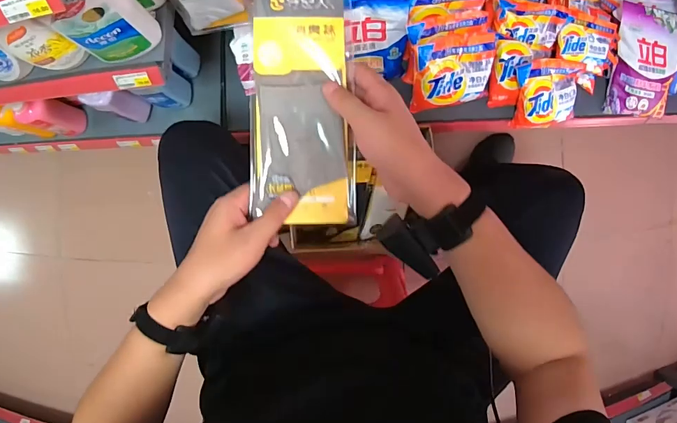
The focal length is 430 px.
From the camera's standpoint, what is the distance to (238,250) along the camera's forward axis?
1.289 feet

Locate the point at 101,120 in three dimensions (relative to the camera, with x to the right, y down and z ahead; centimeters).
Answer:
(-56.9, -21.1, 90.8)

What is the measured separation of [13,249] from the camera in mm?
1284

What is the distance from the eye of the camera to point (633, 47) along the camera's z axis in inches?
33.82

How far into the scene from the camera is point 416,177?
370 millimetres

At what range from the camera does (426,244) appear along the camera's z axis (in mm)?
411

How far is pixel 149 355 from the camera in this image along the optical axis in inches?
14.18

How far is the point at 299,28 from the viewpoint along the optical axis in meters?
0.389

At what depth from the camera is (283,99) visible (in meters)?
0.405

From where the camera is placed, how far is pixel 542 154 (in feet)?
3.933
